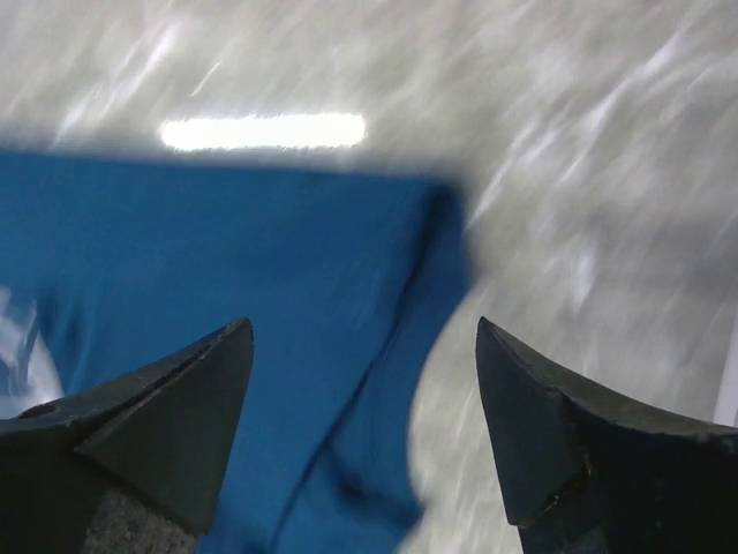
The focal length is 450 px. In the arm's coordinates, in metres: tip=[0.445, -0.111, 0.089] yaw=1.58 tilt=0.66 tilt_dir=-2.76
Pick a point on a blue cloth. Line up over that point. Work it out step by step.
Blue cloth: at (140, 256)
Spot straight below the gripper: (402, 282)
Gap right in the image ≈ -0.145 m
Gap up in the image ≈ 0.002 m
Image right, in the arm's axes = (cos(yaw), sin(yaw)) = (cos(1.58), sin(1.58)) = (-0.009, 1.000)
Image up, in the arm's axes = (-sin(yaw), cos(yaw)) = (-1.000, -0.009)
Move = gap right × image right + gap up × image up = -0.145 × (-0.009, 1.000) + 0.002 × (-1.000, -0.009) = (-0.001, -0.145) m
Goal = tip + move = (0.445, -0.111) + (-0.001, -0.145) = (0.444, -0.256) m
Distance to move = √((-0.001)² + (-0.145)²) = 0.145 m
Already lined up (within 0.02 m)? 0.145 ≥ 0.02, so no
